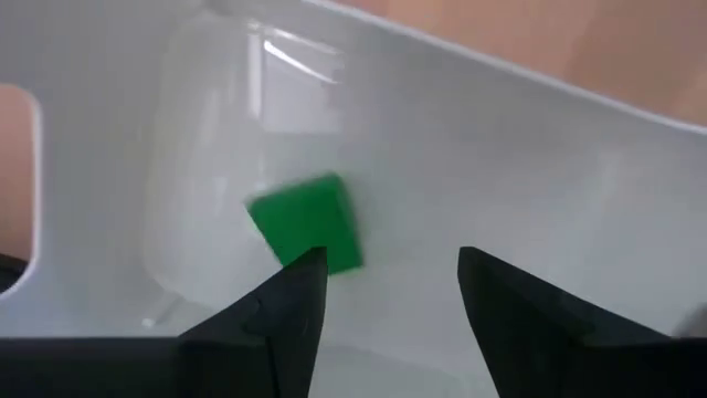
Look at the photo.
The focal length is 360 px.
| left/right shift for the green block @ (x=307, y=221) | Left: 2.8 centimetres. |
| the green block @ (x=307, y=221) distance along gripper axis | 2.8 centimetres. |
